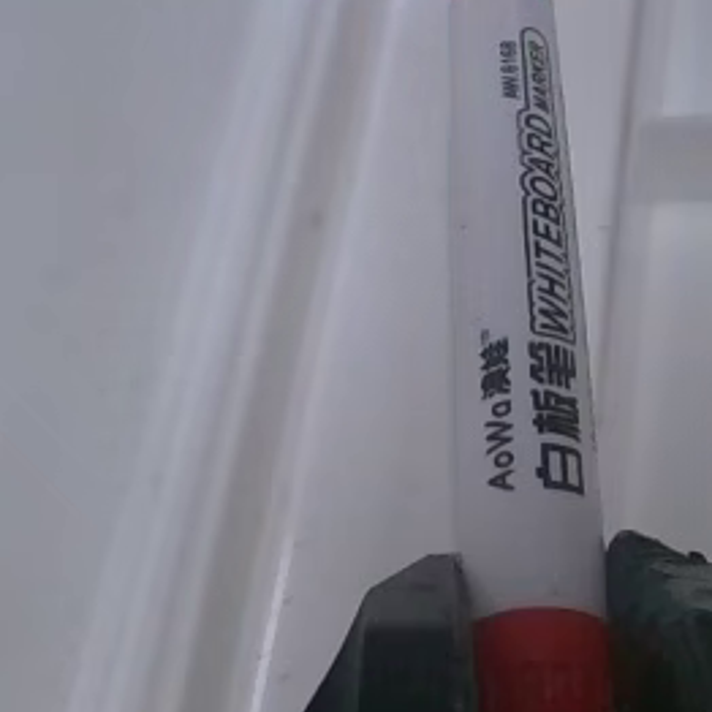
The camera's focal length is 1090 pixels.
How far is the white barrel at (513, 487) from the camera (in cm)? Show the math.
Actual span ≈ 1.3 cm
Edge pixels: (455, 491), (596, 483)
Apparent span = √((596 − 455)² + (491 − 483)²) = 141 px
Depth = focal length × actual span / apparent span = 1090 × 1.3 / 141 = 10.0 cm
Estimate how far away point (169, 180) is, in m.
0.171
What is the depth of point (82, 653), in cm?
14.7
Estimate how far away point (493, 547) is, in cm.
9.5
